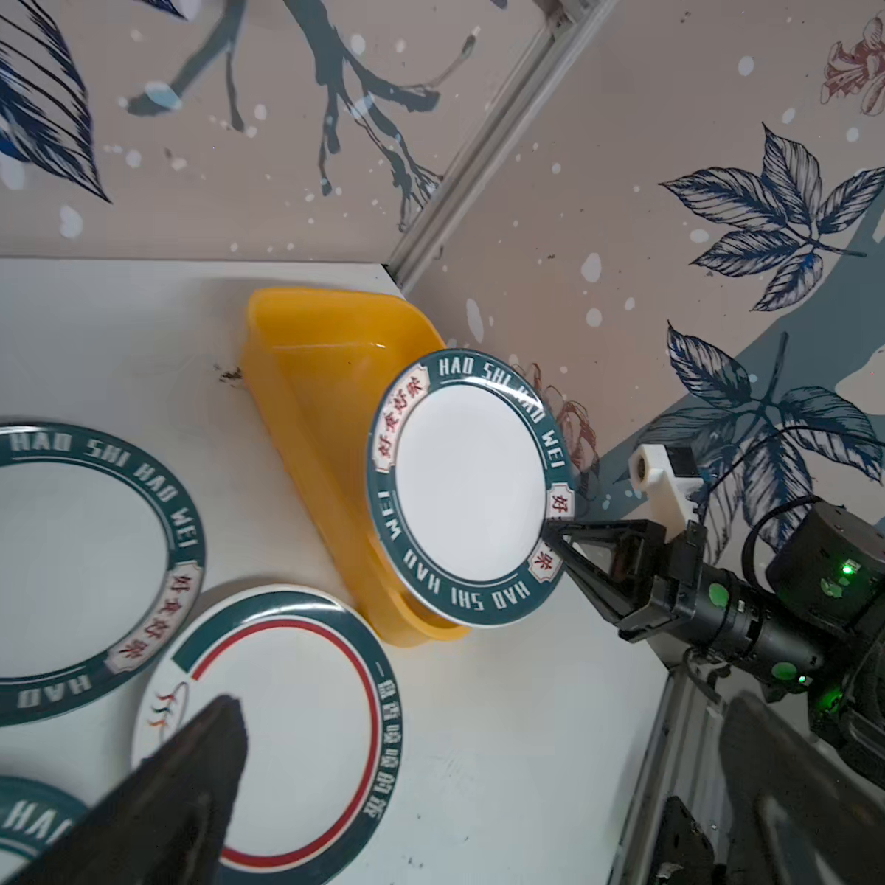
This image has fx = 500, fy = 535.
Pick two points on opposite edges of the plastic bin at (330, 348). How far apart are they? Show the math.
Physical size ≈ 32.0 cm
Edge pixels: (337, 291), (364, 616)
Size in the image = √((364 − 337)² + (616 − 291)²) = 326 px
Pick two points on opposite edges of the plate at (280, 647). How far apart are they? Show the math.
Physical size ≈ 18.0 cm
Edge pixels: (195, 621), (363, 846)
Size in the image = √((363 − 195)² + (846 − 621)²) = 281 px
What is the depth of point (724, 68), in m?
0.542
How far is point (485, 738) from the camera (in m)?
0.449
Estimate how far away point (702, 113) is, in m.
0.562
